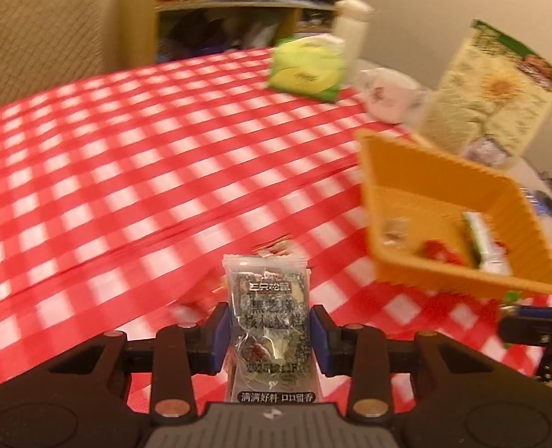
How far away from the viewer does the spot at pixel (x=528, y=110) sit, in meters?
0.431 m

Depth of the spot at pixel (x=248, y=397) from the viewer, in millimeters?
127 mm

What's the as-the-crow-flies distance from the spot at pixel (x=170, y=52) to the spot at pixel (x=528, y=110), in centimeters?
128.5 cm

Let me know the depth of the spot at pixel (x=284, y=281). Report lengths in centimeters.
15.3 cm

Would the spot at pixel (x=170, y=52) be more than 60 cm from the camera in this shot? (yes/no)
yes

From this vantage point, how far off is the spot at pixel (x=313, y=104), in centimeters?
58.8 cm

